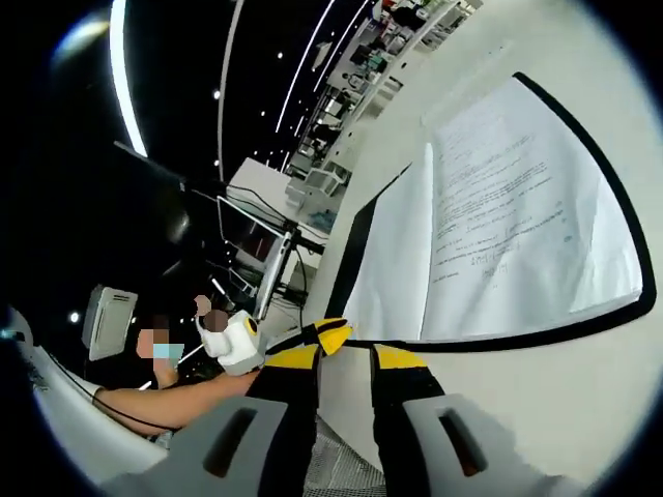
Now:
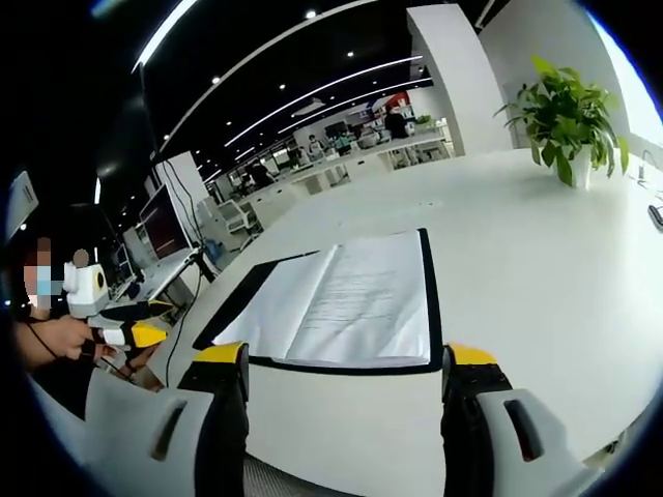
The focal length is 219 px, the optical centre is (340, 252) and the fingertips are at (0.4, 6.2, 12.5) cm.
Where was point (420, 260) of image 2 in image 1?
[546, 109]
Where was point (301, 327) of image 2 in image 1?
[432, 281]
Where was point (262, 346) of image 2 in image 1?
[388, 325]
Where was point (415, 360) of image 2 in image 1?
[625, 300]
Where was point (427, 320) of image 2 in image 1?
[619, 209]
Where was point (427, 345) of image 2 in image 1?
[636, 264]
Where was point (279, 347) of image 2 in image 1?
[409, 322]
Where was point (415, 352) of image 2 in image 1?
[626, 286]
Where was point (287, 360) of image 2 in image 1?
[424, 341]
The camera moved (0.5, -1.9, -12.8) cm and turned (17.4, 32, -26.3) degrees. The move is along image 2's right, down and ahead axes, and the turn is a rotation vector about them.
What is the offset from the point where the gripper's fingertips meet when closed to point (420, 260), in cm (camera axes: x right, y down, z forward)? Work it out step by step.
Match in image 1: (546, 109)
Lens distortion: too large to triangulate
Depth by eye ≈ 35.0 cm
Right of the camera ≈ 13.3 cm
Down from the camera ≈ 1.2 cm
From the fingertips = (right, down, depth) - fingertips = (13.3, 1.2, 35.0) - (0.4, 6.2, 12.5) = (12.9, -5.0, 22.5) cm
Would closing now pinch that exact spot? no
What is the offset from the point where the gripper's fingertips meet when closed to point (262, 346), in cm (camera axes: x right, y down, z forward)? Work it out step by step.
Match in image 1: (388, 325)
Lens distortion: too large to triangulate
Depth by eye ≈ 30.6 cm
Right of the camera ≈ -12.3 cm
Down from the camera ≈ 14.7 cm
From the fingertips = (right, down, depth) - fingertips = (-12.3, 14.7, 30.6) - (0.4, 6.2, 12.5) = (-12.7, 8.5, 18.1) cm
Would closing now pinch that exact spot? no
